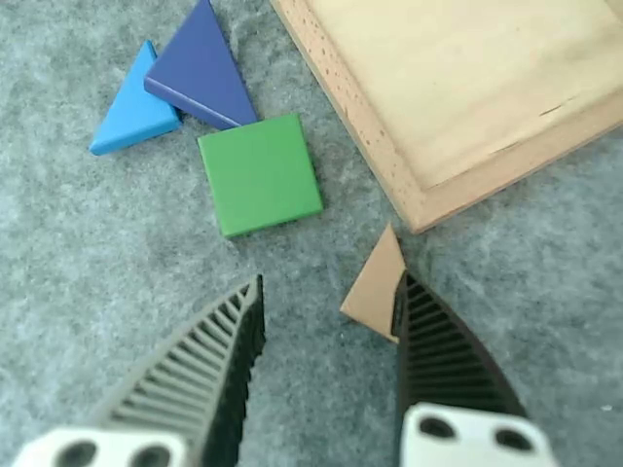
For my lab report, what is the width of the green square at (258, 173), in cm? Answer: 3.1
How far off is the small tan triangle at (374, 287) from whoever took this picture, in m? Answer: 0.132
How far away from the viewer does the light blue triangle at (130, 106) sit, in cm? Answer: 14.8
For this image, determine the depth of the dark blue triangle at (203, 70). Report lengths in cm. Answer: 14.5
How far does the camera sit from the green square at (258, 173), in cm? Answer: 13.1
